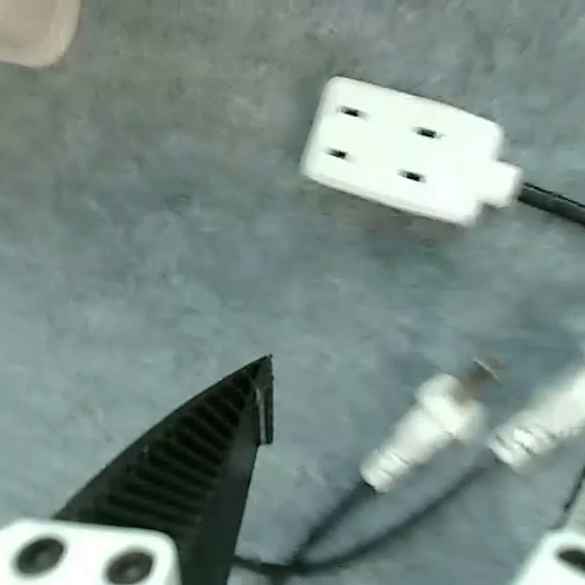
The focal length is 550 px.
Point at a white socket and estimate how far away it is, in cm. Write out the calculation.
Position in the image: (404, 149)
Opposite edges: (312, 123), (519, 187)
Size in pixels = √((519 - 312)² + (187 - 123)²) = 217 px
Real size ≈ 6.5 cm
Distance from the camera = focal length · real size / size in pixels = 550 · 6.5 / 217 = 16.5 cm
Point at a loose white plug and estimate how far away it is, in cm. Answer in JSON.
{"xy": [428, 427], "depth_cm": 14.5}
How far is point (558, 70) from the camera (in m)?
0.148
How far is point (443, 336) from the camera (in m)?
0.162
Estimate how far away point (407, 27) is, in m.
0.161
